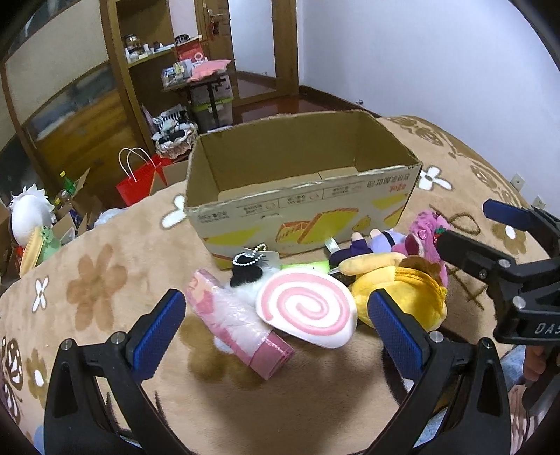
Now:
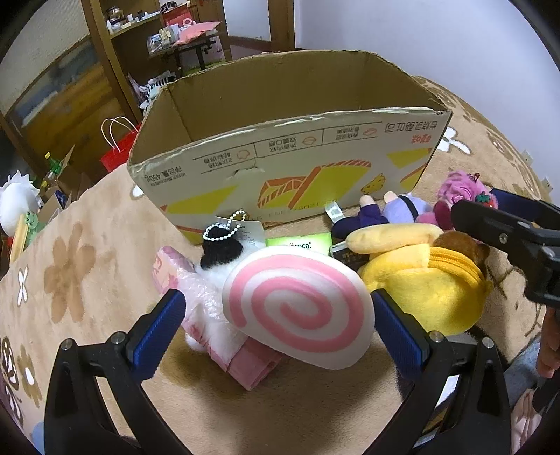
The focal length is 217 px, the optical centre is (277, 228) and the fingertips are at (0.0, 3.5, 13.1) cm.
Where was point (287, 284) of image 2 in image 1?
[301, 291]
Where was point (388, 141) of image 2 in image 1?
[370, 193]
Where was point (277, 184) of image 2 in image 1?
[290, 225]
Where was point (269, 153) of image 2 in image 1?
[287, 205]
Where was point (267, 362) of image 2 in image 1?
[282, 354]
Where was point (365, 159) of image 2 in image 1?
[354, 207]
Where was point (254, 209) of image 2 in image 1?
[273, 243]
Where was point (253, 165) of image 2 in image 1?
[276, 212]
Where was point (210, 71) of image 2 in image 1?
[236, 129]
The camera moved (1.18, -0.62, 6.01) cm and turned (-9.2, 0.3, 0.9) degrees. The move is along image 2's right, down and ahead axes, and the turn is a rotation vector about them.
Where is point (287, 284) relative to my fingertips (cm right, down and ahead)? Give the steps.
In image 1: (301, 291)
Lens distortion: small
With the camera's turn undone = (301, 291) rotated by (9.2, -0.3, -0.9) degrees = (300, 254)
Shift in y = 254 − 284 = -30 px
Pixels from centre = 254 − 228 = 26 px
Depth = (focal length × move down − pixels from centre × move ahead) ÷ shift = (217 × (-0.62) − 26 × 6.01) ÷ (-30) = (-134.54 − 156.26) ÷ (-30) = -290.8 ÷ (-30) = 9.7 cm
Right of the camera = (x − centre x) × depth ÷ focal length = (287 − 277) × 9.7 ÷ 217 = 0.4 cm
Down from the camera = (y − centre y) × depth ÷ focal length = (284 − 228) × 9.7 ÷ 217 = 2.5 cm
Offset = (right, down, depth) − fingertips = (0.4, 2.5, 9.7) − (0.0, 3.5, 13.1) = (0.4, -1.0, -3.4) cm
Would the fingertips close on that exact spot? maybe
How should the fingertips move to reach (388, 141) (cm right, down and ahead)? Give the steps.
In image 1: (370, 193)
Lens distortion: too large to triangulate
Depth ≈ 12.9 cm
Right of the camera ≈ 7.8 cm
Down from the camera ≈ -6.1 cm
Offset = (right, down, depth) − fingertips = (7.8, -6.1, 12.9) − (0.0, 3.5, 13.1) = (7.8, -9.6, -0.2) cm
Would the fingertips close on that exact spot? no
